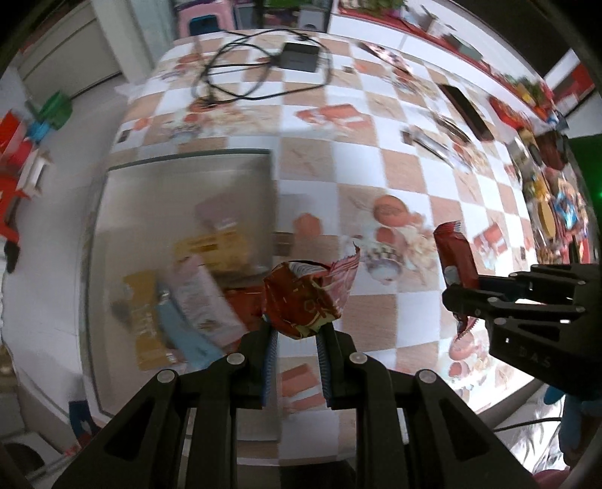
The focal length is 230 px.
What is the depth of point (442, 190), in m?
0.278
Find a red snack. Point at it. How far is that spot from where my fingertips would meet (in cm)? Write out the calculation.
Where the fingertips would meet: pixel (295, 316), depth ≈ 13.1 cm
Red snack: pixel (306, 296), depth ≈ 9.9 cm
Forward = object depth - fingertip depth = 9.9 - 13.1 = -3.2 cm
Right of the fingertips ≈ 0.4 cm
Down from the fingertips ≈ -1.7 cm
Distance = √(forward² + right² + down²) = √((-3.2)² + 0.4² + (-1.7)²) = 3.6 cm
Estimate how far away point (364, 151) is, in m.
0.275
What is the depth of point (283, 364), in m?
0.217
